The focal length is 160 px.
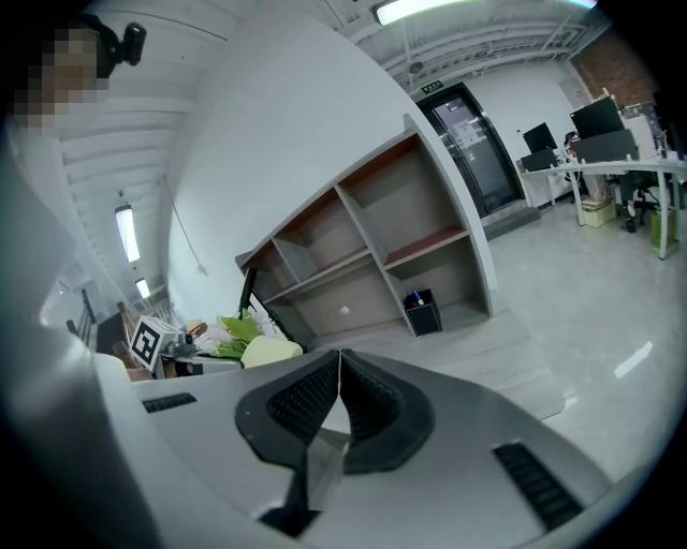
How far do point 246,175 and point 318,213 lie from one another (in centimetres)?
50.1

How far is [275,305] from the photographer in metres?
0.80

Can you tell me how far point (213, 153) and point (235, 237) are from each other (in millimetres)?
609

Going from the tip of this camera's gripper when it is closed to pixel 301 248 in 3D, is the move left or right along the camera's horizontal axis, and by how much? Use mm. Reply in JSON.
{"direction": "left", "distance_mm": 180}

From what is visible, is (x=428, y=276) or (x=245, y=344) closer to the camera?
(x=245, y=344)

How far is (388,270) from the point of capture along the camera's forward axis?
0.49 m

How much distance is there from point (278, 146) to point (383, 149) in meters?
0.52

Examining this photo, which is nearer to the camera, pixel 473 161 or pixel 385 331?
pixel 385 331

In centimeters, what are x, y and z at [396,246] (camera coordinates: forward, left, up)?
(55.2, -18.4, 9.1)

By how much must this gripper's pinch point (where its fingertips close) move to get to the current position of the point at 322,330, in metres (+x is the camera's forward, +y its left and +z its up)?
(0.763, 0.115, -0.276)

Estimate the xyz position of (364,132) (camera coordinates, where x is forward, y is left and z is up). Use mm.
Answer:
(447, -68, 473)

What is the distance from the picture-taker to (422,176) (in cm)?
43.6

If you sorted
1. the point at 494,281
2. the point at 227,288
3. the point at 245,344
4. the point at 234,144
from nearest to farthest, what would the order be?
the point at 245,344 < the point at 494,281 < the point at 234,144 < the point at 227,288

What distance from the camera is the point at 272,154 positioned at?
605 mm

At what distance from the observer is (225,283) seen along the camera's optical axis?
1189mm

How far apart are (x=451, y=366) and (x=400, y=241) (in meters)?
0.41

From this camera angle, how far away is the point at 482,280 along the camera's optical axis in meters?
0.38

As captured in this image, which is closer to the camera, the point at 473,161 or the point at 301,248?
the point at 301,248

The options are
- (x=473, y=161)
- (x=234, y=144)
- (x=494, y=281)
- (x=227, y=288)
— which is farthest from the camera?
(x=473, y=161)

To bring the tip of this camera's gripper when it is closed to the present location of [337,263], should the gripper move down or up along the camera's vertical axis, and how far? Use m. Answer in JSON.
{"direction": "up", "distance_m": 0.082}

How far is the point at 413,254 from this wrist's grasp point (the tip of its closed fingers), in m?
0.38

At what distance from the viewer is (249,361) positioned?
21.7cm

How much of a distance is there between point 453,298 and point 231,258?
1.32 metres

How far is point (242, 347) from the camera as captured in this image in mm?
250

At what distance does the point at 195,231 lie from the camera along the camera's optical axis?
45.29 inches

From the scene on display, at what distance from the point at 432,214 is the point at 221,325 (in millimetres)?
633

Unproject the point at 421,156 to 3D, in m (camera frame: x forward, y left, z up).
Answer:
(0.394, -0.228, 0.344)
